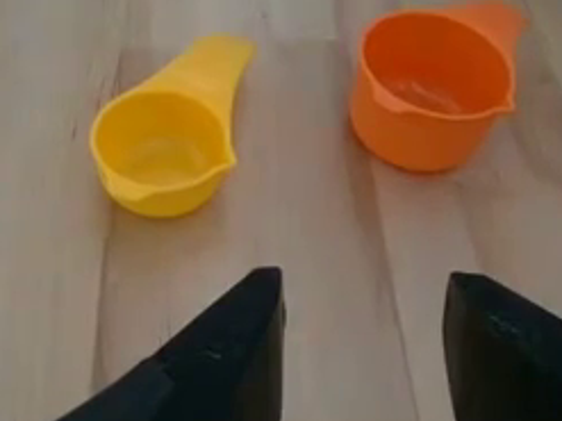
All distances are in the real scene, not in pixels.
A straight line from the spot at pixel 62,14 to the spot at pixel 60,203 would be 14.4 centimeters long.
The estimated distance from the spot at pixel 153,326 to the spot at pixel 35,205 is 8.8 centimeters.
The spot at pixel 312,69 lies at a distance from the spot at pixel 337,110 of about 3.6 centimeters.
The spot at pixel 153,326 sits 33.2 centimeters from the camera.
The distance from the camera to the spot at pixel 62,14 is 44.7 centimeters.
